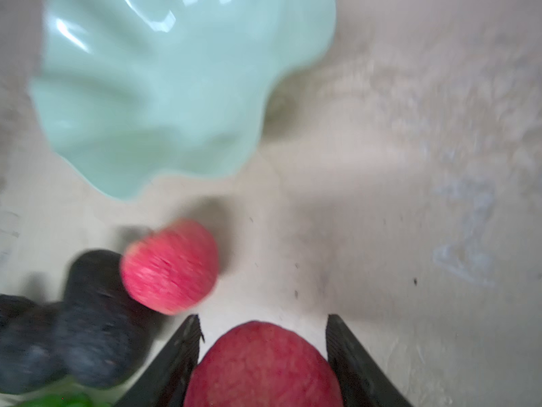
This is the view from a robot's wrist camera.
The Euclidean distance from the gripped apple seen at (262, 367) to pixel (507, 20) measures 0.236 metres.
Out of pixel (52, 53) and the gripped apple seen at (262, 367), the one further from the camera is pixel (52, 53).
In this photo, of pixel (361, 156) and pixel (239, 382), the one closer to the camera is pixel (239, 382).
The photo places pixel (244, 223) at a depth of 0.177 metres.
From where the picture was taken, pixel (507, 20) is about 0.152 metres away.
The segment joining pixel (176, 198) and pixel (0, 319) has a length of 0.174 metres.
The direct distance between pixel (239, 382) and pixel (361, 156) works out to 0.144 metres.
